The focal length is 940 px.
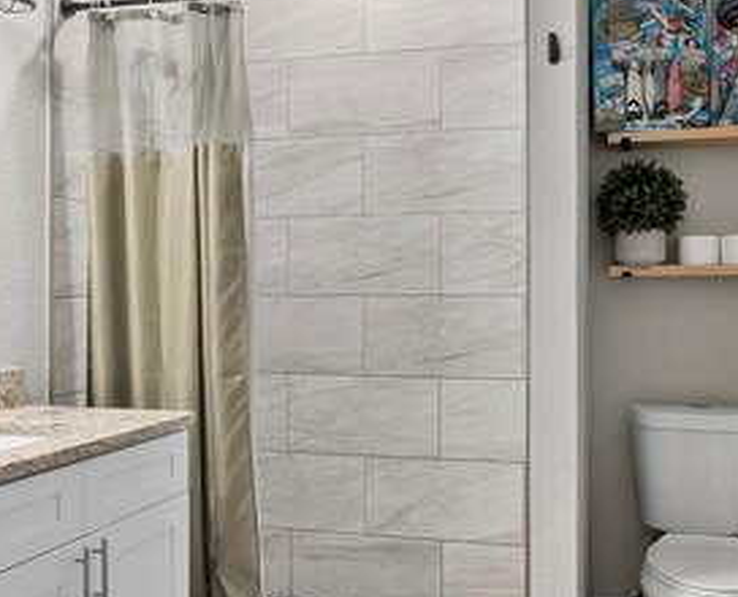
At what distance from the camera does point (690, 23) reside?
305 centimetres

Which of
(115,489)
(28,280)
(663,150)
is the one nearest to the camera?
(115,489)

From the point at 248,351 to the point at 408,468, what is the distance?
949mm

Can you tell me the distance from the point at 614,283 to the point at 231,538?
153 cm

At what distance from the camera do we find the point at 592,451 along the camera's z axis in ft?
10.4

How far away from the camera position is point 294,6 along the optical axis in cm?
351

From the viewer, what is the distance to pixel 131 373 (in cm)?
275

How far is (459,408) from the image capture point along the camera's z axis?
333 centimetres

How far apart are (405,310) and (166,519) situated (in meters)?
1.34

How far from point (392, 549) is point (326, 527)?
26 centimetres

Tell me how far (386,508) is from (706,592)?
1273mm

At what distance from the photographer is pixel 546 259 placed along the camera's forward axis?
235 cm

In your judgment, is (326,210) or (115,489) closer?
(115,489)

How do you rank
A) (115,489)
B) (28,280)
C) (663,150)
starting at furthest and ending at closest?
(663,150) > (28,280) > (115,489)

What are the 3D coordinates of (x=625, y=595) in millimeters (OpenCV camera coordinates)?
(874, 1016, 3213)

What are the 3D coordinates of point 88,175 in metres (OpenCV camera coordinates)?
(-0.82, -0.36, 2.76)

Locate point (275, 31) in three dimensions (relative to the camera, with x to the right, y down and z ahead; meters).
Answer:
(-0.35, -1.00, 3.52)

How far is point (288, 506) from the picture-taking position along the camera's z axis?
351 cm

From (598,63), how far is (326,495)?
5.83ft

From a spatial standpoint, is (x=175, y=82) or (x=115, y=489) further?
(x=175, y=82)

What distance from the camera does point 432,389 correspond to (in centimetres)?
336

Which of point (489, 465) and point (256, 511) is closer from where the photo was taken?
point (256, 511)

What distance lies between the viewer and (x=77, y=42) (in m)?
2.82
